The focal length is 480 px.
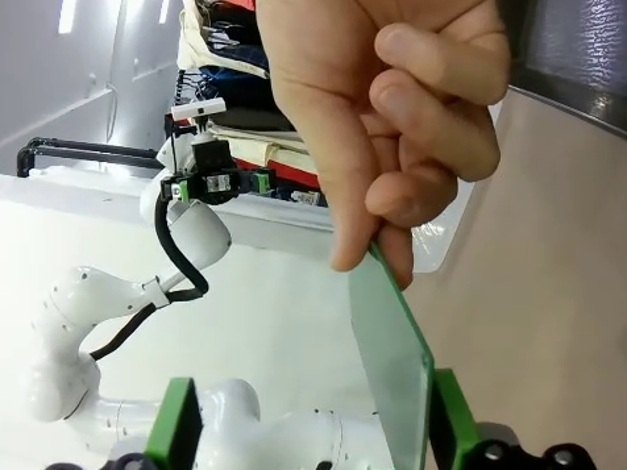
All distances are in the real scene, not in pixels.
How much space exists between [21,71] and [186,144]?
228.5 centimetres

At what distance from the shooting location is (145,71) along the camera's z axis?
4.583 m

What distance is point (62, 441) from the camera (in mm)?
2283

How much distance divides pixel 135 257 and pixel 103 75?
2482 mm

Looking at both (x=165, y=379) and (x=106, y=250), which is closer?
(x=106, y=250)

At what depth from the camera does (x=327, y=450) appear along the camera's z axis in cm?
76.8

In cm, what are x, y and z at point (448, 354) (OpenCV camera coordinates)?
(14.6, 12.8, 48.6)

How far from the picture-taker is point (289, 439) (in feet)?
2.503

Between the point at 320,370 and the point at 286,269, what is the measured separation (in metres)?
0.514

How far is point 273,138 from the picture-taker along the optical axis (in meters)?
1.755

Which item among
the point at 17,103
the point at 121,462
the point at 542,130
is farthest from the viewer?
the point at 17,103

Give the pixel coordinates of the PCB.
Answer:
[398, 375]

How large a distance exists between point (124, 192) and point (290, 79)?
1.938 meters

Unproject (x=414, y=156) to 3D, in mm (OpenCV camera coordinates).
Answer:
(40, -31, 184)

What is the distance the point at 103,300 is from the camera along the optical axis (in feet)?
2.462

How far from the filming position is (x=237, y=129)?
174.8cm

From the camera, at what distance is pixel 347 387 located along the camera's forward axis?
204.8 cm
